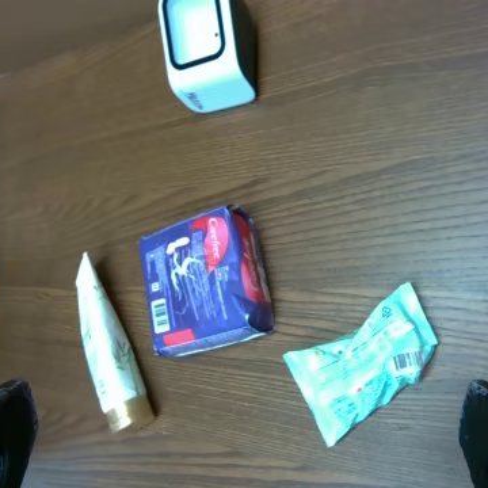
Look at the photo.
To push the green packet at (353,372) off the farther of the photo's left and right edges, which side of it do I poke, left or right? right
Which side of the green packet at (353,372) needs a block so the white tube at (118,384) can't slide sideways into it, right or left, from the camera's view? left
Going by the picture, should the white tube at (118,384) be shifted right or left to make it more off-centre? left
